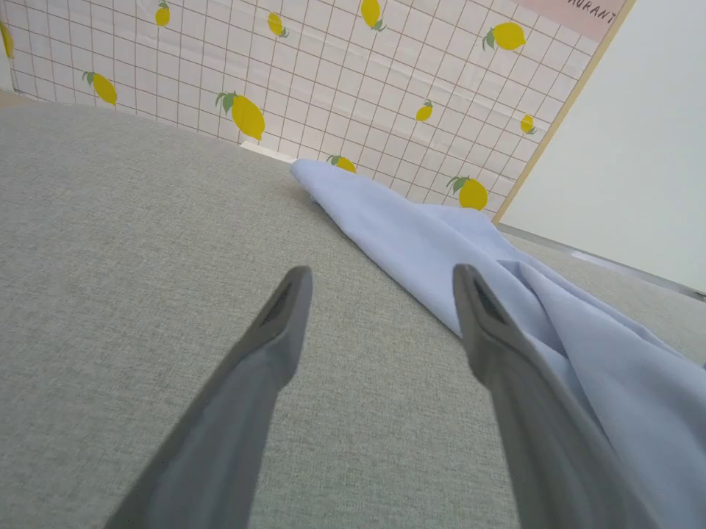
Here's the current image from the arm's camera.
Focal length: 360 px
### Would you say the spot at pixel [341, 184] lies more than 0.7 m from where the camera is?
No.

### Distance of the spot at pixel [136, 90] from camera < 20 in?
No.

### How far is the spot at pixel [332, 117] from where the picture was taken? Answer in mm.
Roughly 840 mm from the viewpoint.

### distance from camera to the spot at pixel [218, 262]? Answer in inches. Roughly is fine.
The spot at pixel [218, 262] sits about 10 in away.

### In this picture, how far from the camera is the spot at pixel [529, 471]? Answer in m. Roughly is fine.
The camera is 0.06 m from the spot at pixel [529, 471].

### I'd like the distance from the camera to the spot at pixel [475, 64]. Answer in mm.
Estimated at 739 mm.

